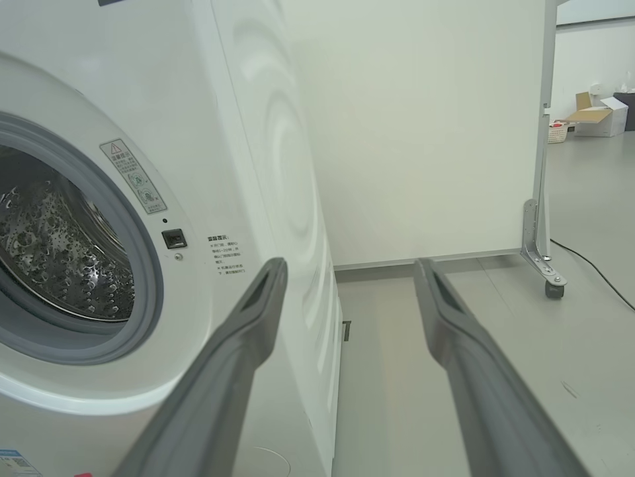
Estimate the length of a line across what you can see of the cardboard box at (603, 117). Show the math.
Physical size ≈ 39.9 cm
Edge pixels: (574, 112), (625, 121)
Size in pixels = √((625 − 574)² + (121 − 112)²) = 52 px
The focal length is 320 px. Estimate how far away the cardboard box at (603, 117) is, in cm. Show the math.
Distance from the camera = focal length × physical size / size in pixels = 320 × 39.9 / 52 = 245.5 cm
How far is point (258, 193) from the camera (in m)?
0.333
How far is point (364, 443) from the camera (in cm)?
59.0
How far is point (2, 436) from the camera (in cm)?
49.4
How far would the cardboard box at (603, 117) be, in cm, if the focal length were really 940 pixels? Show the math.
Distance from the camera = focal length × physical size / size in pixels = 940 × 39.9 / 52 = 721.3 cm
